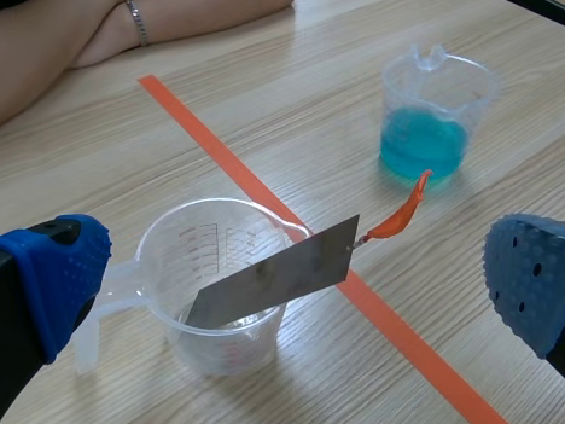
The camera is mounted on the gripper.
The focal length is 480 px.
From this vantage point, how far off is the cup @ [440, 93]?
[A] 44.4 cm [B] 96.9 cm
[A] 44.4 cm
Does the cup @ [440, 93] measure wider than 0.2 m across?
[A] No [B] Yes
[A] No
